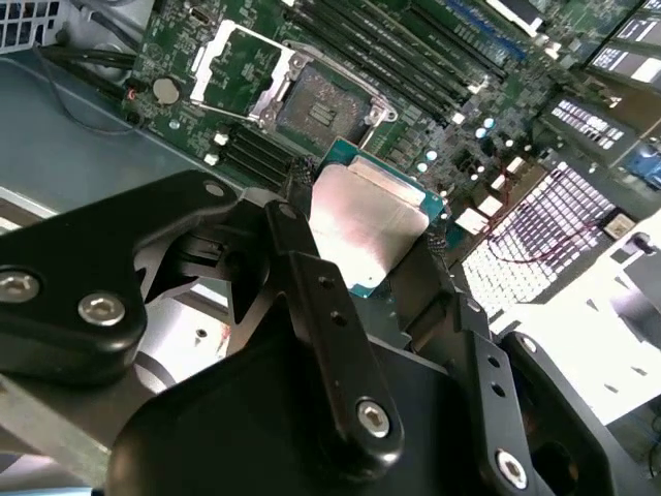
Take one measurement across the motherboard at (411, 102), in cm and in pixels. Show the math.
Physical size ≈ 34.7 cm
Endpoints: (124, 102), (606, 102)
Size in the image = 606 − 124 = 482 px
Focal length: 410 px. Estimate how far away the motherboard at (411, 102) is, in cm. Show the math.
Distance from the camera = focal length × physical size / size in the image = 410 × 34.7 / 482 = 29.5 cm
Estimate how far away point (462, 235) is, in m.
0.36
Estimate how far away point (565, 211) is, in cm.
26.9
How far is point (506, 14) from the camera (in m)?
0.22
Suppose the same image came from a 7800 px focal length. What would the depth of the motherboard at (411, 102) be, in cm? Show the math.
Distance from the camera = focal length × physical size / size in the image = 7800 × 34.7 / 482 = 561.5 cm
